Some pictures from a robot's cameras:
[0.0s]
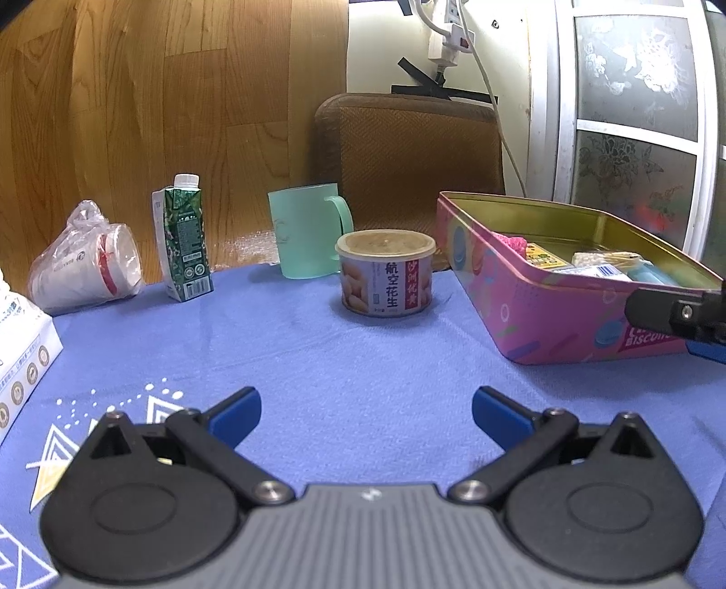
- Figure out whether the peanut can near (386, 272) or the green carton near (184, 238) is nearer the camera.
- The peanut can.
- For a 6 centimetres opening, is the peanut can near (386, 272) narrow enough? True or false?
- False.
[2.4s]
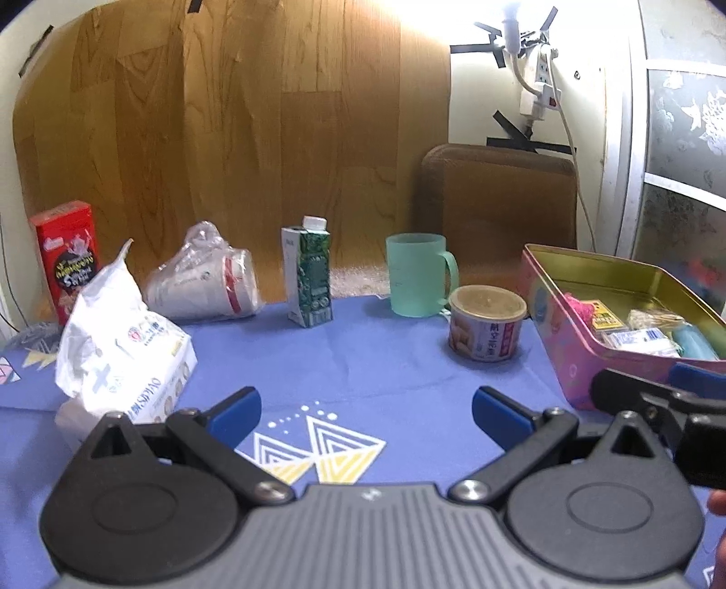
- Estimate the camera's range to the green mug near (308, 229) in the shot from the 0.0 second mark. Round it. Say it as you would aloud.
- Thirty-three centimetres.
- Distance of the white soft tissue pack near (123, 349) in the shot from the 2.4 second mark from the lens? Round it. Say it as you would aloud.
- Twenty-two centimetres.
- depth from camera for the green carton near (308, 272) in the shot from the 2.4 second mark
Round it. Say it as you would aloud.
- Thirty-nine centimetres.
